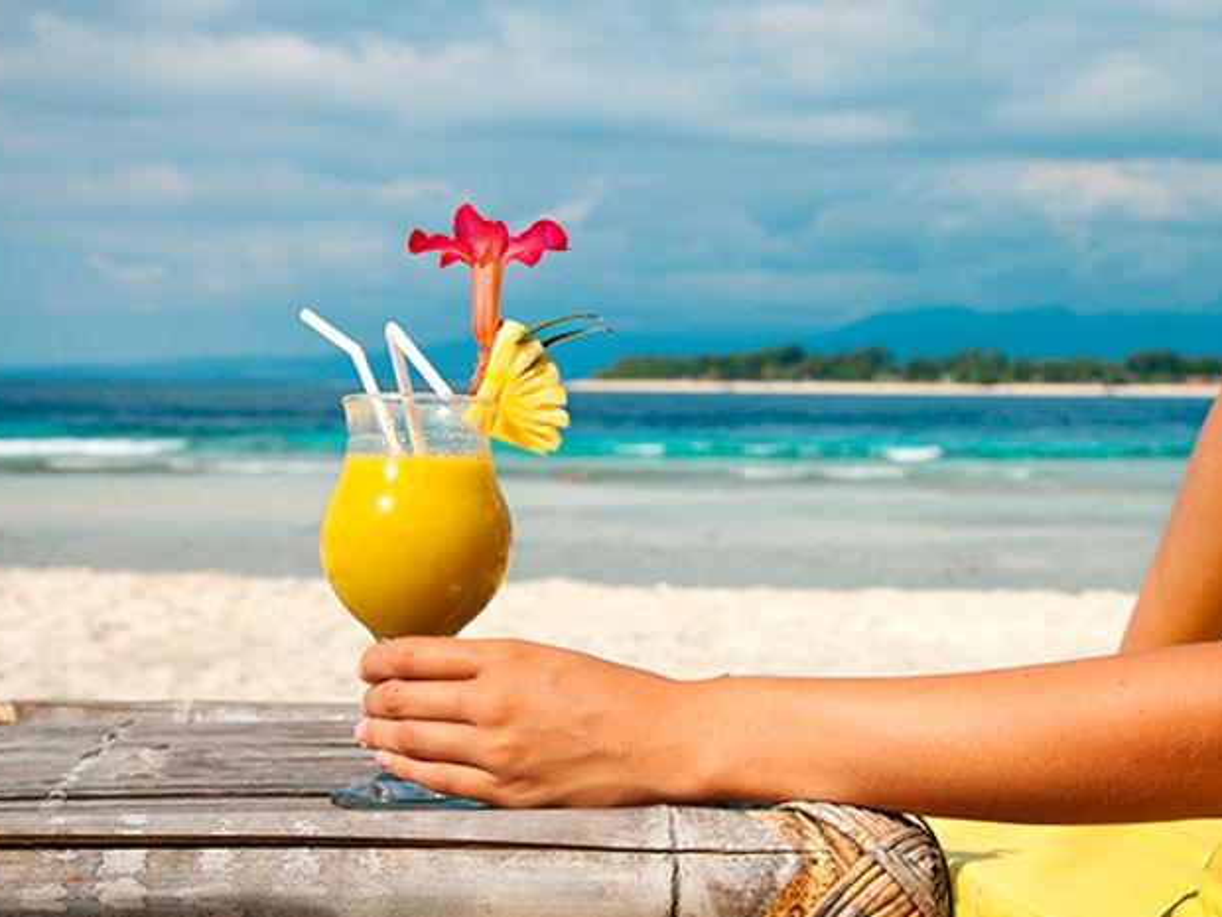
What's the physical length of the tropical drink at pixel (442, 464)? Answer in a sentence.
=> The real-world length of the tropical drink at pixel (442, 464) comes to approximately 29cm.
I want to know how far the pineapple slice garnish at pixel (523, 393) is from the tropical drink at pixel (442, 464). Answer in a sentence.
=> The 3D distance between the pineapple slice garnish at pixel (523, 393) and the tropical drink at pixel (442, 464) comes to 6cm.
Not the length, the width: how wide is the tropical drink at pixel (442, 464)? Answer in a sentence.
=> The tropical drink at pixel (442, 464) measures 10cm across.
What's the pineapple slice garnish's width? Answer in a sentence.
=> In reality, the pineapple slice garnish is 5cm wide.
